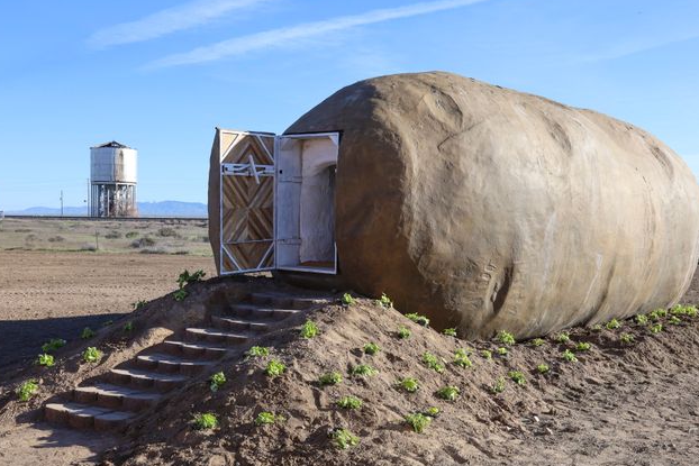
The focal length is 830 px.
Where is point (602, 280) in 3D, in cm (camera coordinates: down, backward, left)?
(79, -1367, -424)

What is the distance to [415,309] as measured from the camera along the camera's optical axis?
454 inches

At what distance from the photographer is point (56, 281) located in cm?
2338

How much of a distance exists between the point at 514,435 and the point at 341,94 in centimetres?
595

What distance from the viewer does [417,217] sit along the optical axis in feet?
36.5

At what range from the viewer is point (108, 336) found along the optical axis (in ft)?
37.8

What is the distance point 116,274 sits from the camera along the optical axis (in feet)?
83.9

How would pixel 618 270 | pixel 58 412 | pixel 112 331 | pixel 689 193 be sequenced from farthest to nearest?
pixel 689 193
pixel 618 270
pixel 112 331
pixel 58 412

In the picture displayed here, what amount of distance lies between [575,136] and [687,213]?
4.21m

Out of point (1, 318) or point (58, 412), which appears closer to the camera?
point (58, 412)

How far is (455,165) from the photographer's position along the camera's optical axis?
37.7 feet

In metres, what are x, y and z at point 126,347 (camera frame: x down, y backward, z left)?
(1.52, -11.06, 2.95)

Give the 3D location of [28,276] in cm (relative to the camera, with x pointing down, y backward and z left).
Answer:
(127, -2430, 927)

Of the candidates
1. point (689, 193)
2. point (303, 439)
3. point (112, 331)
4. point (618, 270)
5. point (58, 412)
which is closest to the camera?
point (303, 439)

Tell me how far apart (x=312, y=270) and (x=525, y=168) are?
11.4ft

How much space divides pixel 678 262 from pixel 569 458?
8819 millimetres

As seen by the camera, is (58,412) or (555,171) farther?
(555,171)

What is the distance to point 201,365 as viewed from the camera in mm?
10132

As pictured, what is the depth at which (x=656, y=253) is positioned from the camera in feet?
49.5

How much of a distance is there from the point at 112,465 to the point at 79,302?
11.9m

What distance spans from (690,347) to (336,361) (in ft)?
25.0

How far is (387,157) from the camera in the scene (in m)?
11.2

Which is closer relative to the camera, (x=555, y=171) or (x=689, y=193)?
(x=555, y=171)
